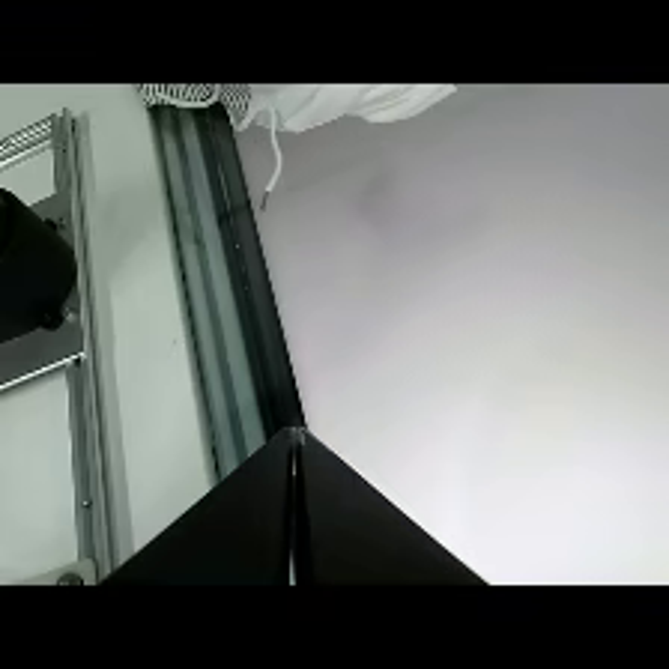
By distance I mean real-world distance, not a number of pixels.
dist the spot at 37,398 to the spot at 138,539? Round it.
They're about 17 cm apart.
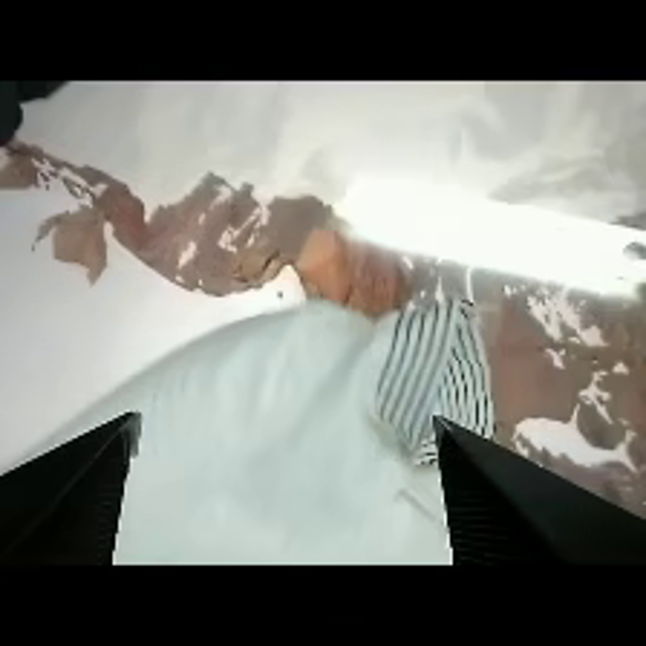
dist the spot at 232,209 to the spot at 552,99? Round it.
They're about 22 cm apart.
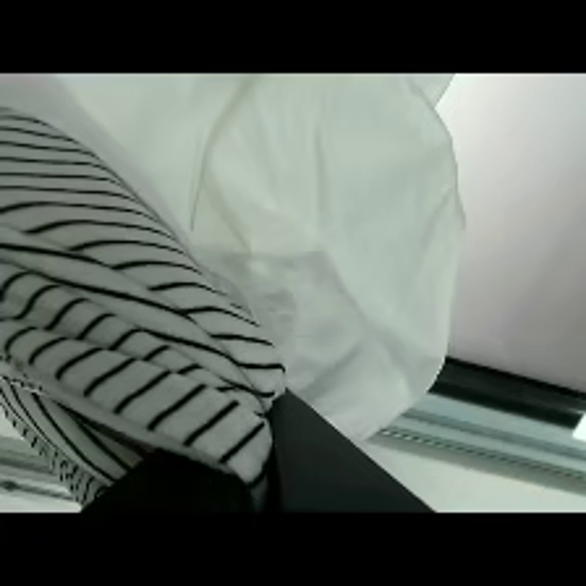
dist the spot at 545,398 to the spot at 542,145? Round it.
They're about 16 cm apart.
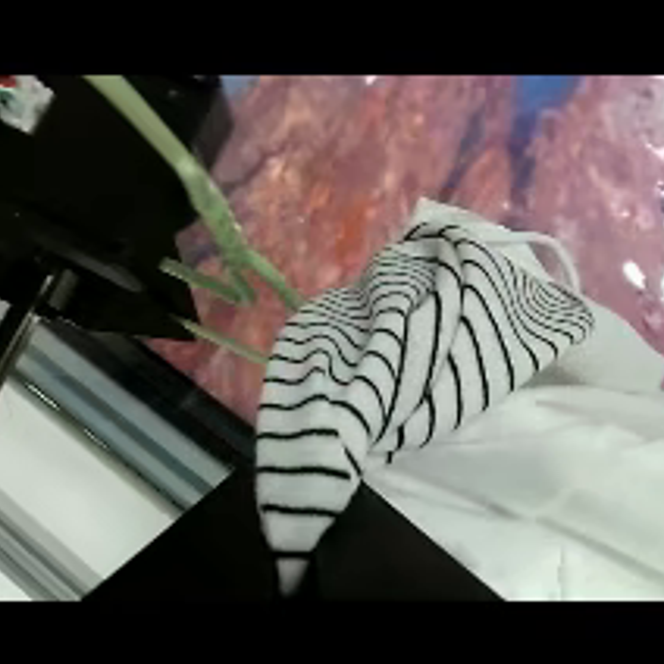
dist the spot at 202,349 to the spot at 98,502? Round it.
They're about 13 cm apart.
